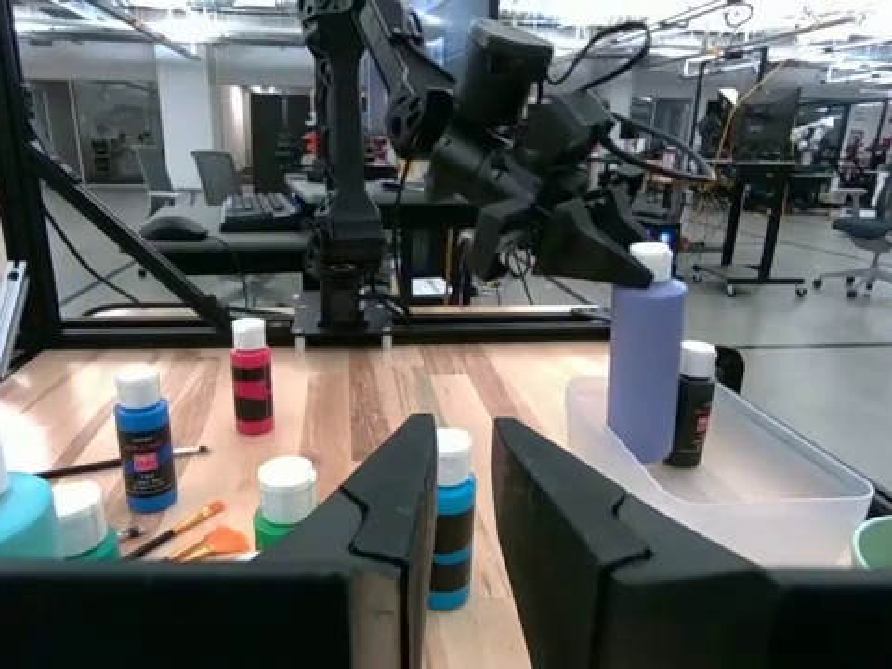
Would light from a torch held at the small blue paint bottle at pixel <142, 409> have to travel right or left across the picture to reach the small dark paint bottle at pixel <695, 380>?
Right
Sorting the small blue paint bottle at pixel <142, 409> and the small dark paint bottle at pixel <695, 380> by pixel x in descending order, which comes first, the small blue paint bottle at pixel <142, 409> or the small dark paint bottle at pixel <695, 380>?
The small dark paint bottle
